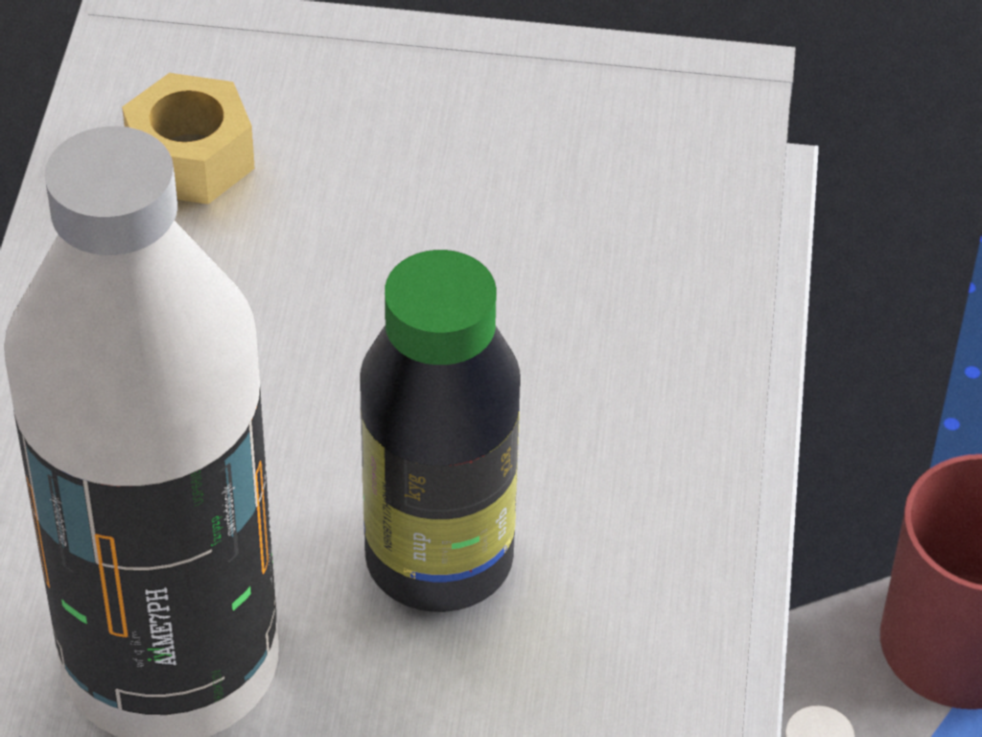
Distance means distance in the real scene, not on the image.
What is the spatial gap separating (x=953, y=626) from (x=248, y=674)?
2.427 ft

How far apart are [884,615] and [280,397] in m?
0.716

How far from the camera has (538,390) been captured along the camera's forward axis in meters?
0.857

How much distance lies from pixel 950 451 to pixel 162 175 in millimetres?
2137

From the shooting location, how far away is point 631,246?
35.36 inches

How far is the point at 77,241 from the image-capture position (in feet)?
2.100

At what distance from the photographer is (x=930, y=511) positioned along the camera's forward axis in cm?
148.5

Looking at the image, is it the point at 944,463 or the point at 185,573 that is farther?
the point at 944,463

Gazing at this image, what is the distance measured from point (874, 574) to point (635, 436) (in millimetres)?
1377

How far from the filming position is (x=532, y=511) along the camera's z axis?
2.709 ft

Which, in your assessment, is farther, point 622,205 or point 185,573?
point 622,205

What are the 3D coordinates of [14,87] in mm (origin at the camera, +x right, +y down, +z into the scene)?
(-255, -150, 1463)

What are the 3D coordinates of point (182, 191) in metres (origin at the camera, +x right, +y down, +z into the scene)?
(-0.102, -0.059, 0.905)

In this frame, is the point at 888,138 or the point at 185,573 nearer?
the point at 185,573

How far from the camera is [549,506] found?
0.827m

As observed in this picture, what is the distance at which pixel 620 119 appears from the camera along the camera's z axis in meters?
0.937

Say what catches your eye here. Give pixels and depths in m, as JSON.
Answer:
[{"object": "bottle", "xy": [439, 437], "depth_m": 0.740}]

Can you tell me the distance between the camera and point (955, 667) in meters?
1.459
